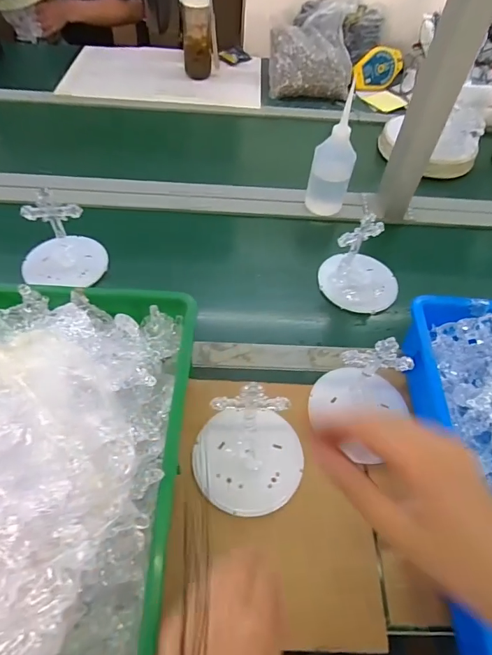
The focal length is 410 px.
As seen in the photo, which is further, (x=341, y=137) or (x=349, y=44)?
(x=349, y=44)

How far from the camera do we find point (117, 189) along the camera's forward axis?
91.7cm

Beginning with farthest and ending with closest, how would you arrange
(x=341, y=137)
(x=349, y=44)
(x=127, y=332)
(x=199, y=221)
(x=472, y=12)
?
(x=349, y=44)
(x=199, y=221)
(x=341, y=137)
(x=472, y=12)
(x=127, y=332)

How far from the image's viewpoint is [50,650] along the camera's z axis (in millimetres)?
311

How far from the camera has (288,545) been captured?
0.449 metres

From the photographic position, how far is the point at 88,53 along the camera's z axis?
1.159 metres

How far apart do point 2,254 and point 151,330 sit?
2.894ft

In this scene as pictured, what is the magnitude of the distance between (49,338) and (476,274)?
1.175 m

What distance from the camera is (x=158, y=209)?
948mm

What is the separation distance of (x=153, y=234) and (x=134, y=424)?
2.117ft

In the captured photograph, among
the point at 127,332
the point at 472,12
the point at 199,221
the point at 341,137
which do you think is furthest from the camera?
the point at 199,221

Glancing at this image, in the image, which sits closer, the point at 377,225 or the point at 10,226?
the point at 377,225

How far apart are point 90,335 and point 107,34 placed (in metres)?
1.412

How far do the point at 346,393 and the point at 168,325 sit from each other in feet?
0.831

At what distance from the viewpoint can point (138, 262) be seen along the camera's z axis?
1.007 m

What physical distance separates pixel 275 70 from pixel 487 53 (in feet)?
1.762

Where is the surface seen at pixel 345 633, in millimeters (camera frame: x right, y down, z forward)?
(99, 304, 406)

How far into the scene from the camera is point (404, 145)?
703 mm

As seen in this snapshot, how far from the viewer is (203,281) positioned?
1038 millimetres

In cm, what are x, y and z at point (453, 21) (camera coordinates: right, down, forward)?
(28.7, -42.4, 56.7)

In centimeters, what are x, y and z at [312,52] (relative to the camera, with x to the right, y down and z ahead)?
(16.8, -70.2, 104.3)

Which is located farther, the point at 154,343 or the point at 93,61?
the point at 93,61

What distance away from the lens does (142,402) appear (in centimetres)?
47.2
